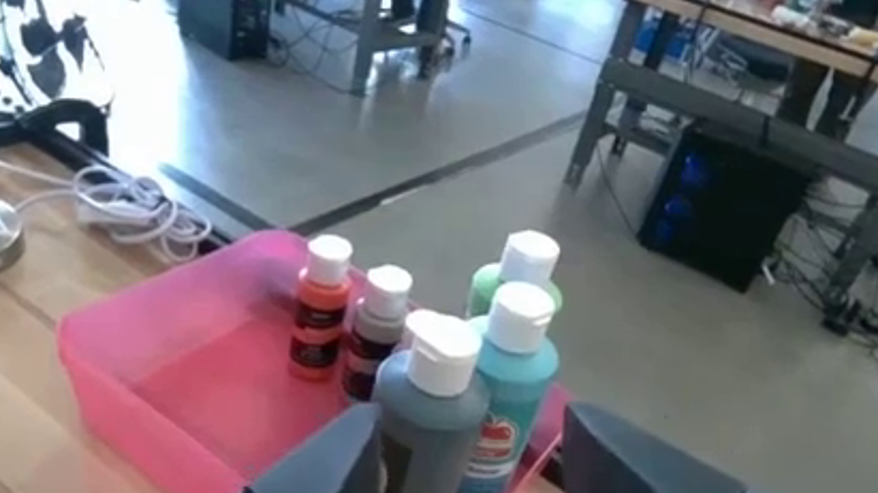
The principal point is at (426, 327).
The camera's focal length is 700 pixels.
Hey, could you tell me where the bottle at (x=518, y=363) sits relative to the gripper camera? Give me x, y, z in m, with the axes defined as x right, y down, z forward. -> (0.044, 0.021, 0.315)
